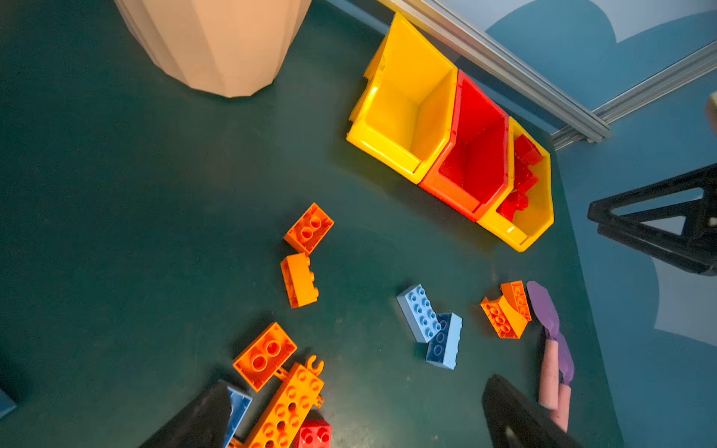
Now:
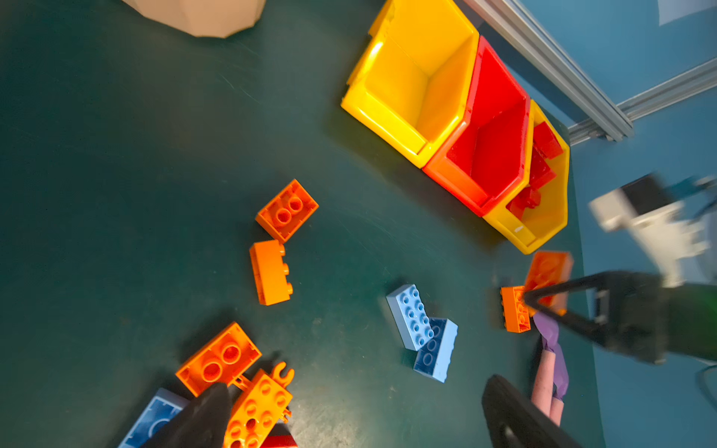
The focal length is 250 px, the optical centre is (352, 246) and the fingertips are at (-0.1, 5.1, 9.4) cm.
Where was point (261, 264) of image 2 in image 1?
[292, 273]
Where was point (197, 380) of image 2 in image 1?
[248, 370]
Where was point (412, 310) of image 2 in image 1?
[420, 307]
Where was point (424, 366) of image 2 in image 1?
[434, 356]
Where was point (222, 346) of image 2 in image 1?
[265, 342]
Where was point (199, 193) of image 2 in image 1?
[238, 220]
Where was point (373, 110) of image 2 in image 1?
[373, 140]
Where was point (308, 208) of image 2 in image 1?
[326, 225]
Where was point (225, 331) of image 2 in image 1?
[268, 329]
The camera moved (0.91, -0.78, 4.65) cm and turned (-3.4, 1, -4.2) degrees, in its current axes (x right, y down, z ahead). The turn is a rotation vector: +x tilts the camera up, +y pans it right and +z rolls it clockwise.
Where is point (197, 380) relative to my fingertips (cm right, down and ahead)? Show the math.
Same point in image 1: (248, 370)
Lens distortion: small
Without the rotation = (248, 370) rotated by (3.4, -1, 4.2) degrees = (238, 345)
Disparity in x = 238 − 197 = 41 px
Pixels from centre = 238 − 352 = -114 px
Depth = (focal length × move right − pixels from centre × move ahead) ÷ disparity = (250 × 0.91 − (-114) × 4.65) ÷ 41 = (227.5 − (-530.1)) ÷ 41 = 757.6 ÷ 41 = 18.5 cm
Right of the camera ≈ -11.4 cm
Down from the camera ≈ 9.1 cm
From the fingertips = (right, down, depth) − fingertips = (-11.4, 9.1, 18.5) − (-0.1, 5.1, 9.4) = (-11.3, 4.0, 9.1) cm
Is that point where the fingertips would close? no
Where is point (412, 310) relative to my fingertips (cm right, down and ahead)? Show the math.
Same point in image 1: (420, 307)
Lens distortion: small, but non-square pixels can throw off triangulation
Depth by eye ≈ 28.1 cm
Right of the camera ≈ 6.8 cm
Down from the camera ≈ 6.7 cm
From the fingertips = (right, down, depth) − fingertips = (6.8, 6.7, 28.1) − (-0.1, 5.1, 9.4) = (6.9, 1.6, 18.7) cm
Is that point where the fingertips would close? no
